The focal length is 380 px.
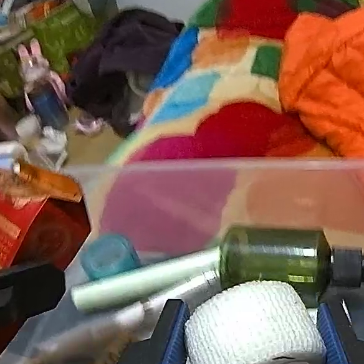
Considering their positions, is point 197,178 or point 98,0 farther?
point 98,0

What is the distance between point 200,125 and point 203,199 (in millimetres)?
292

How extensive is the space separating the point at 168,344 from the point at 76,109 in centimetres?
118.1

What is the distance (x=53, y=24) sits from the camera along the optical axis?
1546 millimetres

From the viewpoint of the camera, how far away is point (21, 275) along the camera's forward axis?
0.386ft

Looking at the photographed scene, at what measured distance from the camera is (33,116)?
1.083 meters

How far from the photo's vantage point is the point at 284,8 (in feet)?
2.159

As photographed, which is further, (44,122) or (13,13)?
(13,13)

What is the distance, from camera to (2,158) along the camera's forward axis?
34.29 inches

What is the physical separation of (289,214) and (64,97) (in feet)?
3.570

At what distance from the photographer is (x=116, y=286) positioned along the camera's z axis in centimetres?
23.2

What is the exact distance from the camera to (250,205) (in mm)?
208

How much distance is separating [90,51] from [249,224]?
35.41 inches

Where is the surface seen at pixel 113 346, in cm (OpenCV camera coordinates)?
(-4.2, 9.3, 20.6)

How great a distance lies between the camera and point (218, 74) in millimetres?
626

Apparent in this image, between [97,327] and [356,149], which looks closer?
[97,327]

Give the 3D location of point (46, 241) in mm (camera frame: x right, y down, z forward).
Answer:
(-49, 20, 130)
